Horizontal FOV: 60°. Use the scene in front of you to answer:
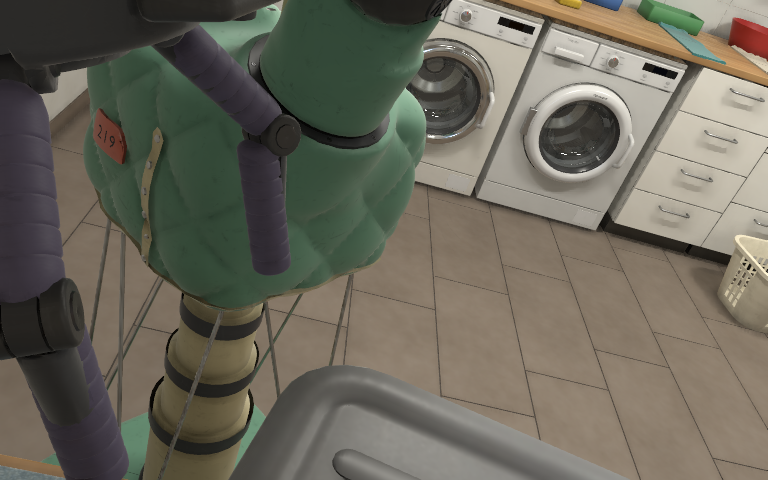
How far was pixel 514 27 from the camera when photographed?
8.617 feet

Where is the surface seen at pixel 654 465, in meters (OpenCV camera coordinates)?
(0.808, 0.674, 1.984)

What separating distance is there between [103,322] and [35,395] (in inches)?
72.00

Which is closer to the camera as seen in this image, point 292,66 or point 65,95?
point 292,66

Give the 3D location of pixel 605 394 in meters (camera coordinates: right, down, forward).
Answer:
(0.731, 0.510, 2.191)

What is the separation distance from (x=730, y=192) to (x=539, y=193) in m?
0.85

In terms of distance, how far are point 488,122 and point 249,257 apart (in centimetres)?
227.7

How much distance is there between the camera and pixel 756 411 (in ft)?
7.74

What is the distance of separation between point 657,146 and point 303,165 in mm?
2571

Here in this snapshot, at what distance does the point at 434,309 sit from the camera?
2301mm

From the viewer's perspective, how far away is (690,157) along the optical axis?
2.90 metres

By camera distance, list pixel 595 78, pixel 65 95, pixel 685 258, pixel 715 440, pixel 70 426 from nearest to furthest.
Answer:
pixel 70 426 < pixel 715 440 < pixel 65 95 < pixel 595 78 < pixel 685 258

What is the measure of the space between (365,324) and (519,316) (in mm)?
621

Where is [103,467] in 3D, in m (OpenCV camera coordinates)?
(-0.063, 0.051, 0.150)

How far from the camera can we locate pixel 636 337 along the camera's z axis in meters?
2.52

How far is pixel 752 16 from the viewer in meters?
3.19

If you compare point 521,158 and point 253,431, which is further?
point 521,158

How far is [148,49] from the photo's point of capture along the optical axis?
71.9 centimetres

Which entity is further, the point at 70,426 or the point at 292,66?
the point at 292,66

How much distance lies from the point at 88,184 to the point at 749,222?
111.21 inches

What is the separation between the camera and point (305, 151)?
65.8 centimetres

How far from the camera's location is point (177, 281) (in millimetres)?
751

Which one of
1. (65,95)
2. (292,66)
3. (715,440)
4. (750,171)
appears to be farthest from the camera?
(750,171)
